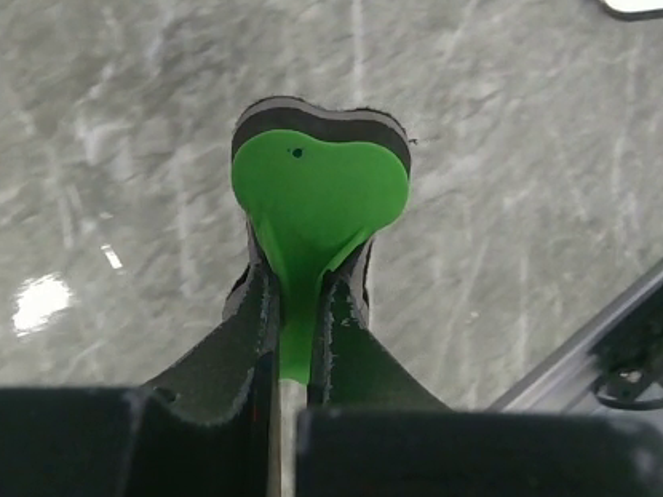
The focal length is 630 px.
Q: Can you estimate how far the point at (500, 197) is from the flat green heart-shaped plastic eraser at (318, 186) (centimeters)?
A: 30.8 centimeters
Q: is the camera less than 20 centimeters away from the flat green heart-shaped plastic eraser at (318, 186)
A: yes
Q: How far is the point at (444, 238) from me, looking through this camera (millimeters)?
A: 396 millimeters
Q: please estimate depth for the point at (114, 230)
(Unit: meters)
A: 0.299 meters
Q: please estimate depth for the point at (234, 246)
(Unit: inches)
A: 13.0 inches
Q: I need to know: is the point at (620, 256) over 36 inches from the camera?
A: no
